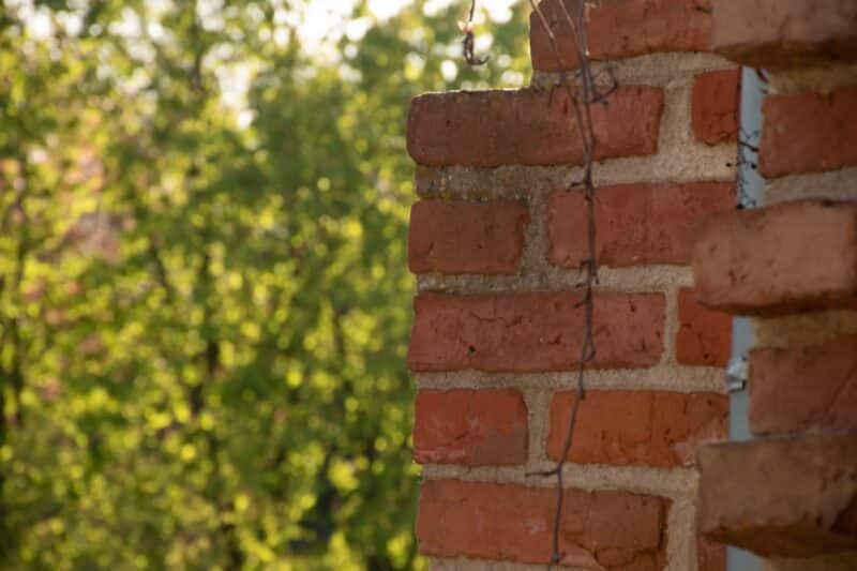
Give me the range from the camera to the red brick near <529, 128>. In feet, please. Just the number.
Answer:
8.4
Camera distance of the red brick with pitted surface near <535, 331>, in feet? Just the number.
Answer:
8.3
So how far away from us is the point at <531, 150> in this picture, in feet? Just the number.
Answer:
8.4
Depth reading at the point at <554, 138>, in feet? Just the number.
Answer:
8.3
